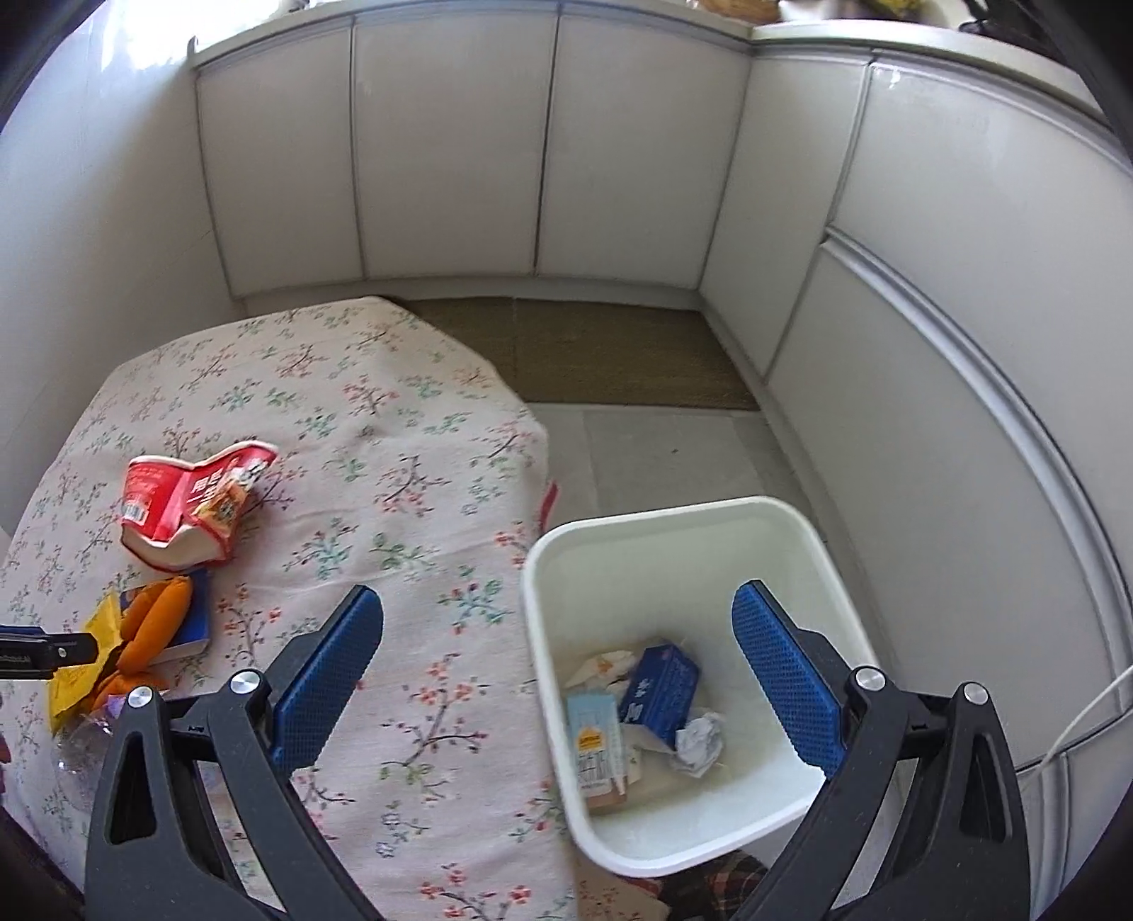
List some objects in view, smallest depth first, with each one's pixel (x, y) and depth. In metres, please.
white plastic bin: [589, 587]; 0.323 m
crumpled white tissue: [699, 744]; 0.356 m
blue box: [658, 698]; 0.383 m
crumpled white tissue: [598, 672]; 0.431 m
white cabinet: [793, 140]; 0.498 m
white cabinet: [645, 113]; 0.640 m
brown floor mat: [548, 351]; 0.862 m

